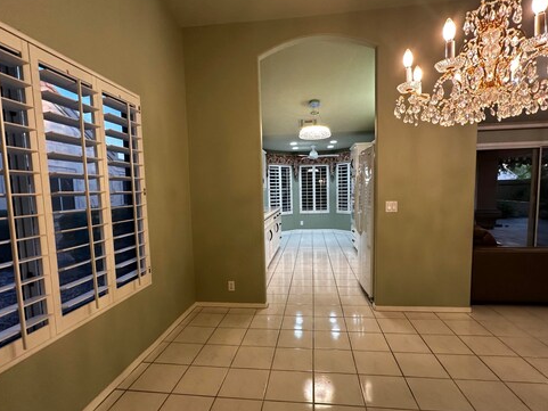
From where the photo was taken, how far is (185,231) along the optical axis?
304 cm

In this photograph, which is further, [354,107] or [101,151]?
[354,107]

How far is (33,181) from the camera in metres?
1.40

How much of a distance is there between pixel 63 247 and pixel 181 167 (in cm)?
158

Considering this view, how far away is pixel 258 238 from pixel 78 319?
71.8 inches

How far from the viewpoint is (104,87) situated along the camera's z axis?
191 cm

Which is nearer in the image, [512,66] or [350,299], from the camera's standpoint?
[512,66]

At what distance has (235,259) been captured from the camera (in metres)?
3.18

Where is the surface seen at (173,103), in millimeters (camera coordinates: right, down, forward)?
(-994, -1003, 2885)

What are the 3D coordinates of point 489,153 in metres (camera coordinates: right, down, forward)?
(4.63, -1.10, 6.18)

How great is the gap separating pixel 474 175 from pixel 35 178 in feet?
11.4

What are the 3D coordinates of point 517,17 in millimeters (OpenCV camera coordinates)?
(1437, -1101, 1736)

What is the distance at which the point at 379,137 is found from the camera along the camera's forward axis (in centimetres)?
294

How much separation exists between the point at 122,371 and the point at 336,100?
4729mm

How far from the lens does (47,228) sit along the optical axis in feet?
4.71

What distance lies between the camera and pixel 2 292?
1208mm

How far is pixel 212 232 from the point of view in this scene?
3.18m

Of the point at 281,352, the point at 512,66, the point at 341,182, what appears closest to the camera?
the point at 512,66

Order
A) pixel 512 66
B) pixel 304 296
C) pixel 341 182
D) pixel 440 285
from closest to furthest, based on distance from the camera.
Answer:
pixel 512 66
pixel 440 285
pixel 304 296
pixel 341 182

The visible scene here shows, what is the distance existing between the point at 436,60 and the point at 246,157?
6.82 ft

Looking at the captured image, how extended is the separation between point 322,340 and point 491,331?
155 centimetres

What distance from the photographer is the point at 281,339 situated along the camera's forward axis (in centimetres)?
248
